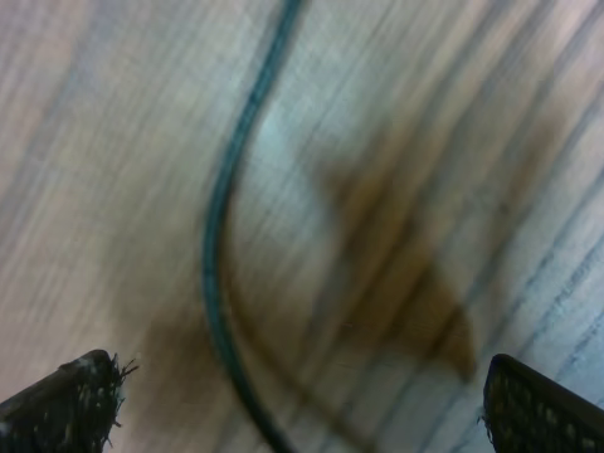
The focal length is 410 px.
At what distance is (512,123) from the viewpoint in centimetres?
9.7

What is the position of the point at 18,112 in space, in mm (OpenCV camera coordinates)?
(-80, -32, 115)

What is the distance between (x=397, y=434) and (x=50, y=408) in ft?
0.28

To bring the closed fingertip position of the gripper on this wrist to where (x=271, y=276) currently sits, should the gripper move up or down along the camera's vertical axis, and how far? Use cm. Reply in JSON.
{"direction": "up", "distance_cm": 2.1}

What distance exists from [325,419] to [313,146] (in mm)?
76

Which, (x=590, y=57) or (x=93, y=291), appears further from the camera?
(x=93, y=291)

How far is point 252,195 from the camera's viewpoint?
109mm

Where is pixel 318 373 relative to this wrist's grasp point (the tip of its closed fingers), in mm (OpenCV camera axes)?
(3, 6, 18)

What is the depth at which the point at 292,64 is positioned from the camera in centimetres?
10.3

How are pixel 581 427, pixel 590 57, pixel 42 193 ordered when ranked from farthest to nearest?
pixel 42 193 → pixel 590 57 → pixel 581 427

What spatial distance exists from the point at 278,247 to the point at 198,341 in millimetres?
37

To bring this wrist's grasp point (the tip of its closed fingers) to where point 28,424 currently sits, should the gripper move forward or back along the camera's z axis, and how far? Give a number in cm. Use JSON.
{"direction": "back", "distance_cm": 3.0}

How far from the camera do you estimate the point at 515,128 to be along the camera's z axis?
9.7 centimetres

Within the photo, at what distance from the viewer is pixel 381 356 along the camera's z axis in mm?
110

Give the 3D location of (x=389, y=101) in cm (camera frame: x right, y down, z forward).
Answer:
(2.2, -3.1, 10.1)

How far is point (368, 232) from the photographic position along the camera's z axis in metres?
0.11

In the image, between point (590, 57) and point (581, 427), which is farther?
point (590, 57)

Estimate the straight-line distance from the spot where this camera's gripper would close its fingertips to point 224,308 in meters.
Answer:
0.03

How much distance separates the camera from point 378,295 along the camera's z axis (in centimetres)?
10.8

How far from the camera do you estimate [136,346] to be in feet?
0.39

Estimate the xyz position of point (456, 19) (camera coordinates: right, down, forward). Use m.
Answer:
(0.037, -0.050, 0.096)

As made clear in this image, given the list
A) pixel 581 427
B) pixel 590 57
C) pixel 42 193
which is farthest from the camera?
pixel 42 193

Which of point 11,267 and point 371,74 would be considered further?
point 11,267

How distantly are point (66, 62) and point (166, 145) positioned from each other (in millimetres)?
36

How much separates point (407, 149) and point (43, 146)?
0.329ft

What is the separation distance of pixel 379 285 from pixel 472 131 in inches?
1.77

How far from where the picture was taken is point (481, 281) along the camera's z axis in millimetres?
103
